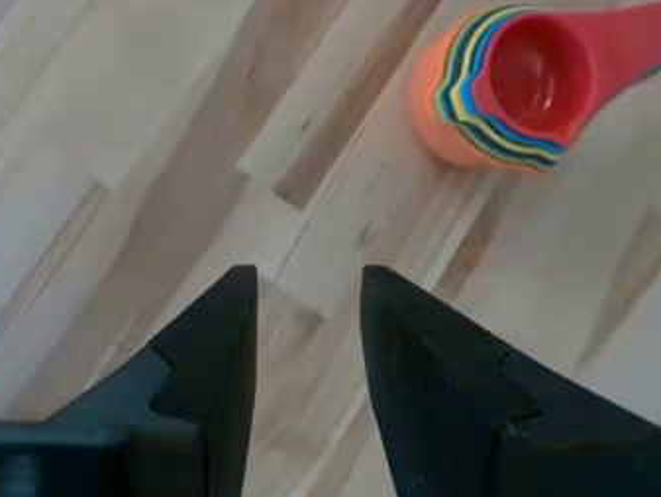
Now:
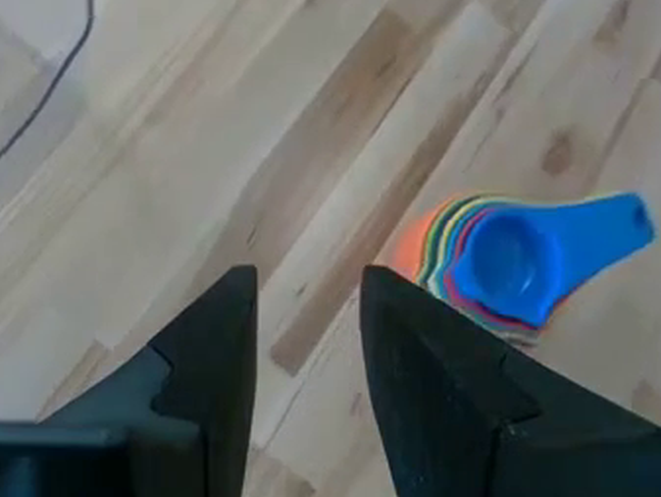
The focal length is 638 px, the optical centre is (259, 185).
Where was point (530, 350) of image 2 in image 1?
[543, 179]
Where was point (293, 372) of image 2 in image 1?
[300, 206]
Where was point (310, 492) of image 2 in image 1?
[319, 321]
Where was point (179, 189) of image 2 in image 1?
[174, 19]
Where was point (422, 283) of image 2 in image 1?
[438, 106]
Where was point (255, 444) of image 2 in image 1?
[266, 278]
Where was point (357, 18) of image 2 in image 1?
out of view
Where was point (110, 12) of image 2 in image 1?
out of view
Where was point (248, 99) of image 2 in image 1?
out of view
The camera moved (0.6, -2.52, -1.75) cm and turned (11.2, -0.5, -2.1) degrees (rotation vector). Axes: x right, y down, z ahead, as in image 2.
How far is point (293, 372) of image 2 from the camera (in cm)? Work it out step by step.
Same point in image 1: (300, 206)
Lens distortion: small
With the camera's turn undone = (300, 206) rotated by (-11.2, 0.5, 2.1) degrees = (304, 335)
Disparity in y = 335 - 372 = -37 px
Pixels from centre = 335 - 185 = 150 px
Depth = (focal length × move down - pixels from centre × move ahead) / disparity = (638 × (-2.52) - 150 × (-1.75)) / (-37) = (-1607.76 - (-262.5)) / (-37) = -1345.26 / (-37) = 36.4 cm
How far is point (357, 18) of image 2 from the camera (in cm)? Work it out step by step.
Same point in image 1: out of view, so can't triangulate
Depth ≈ 42.0 cm
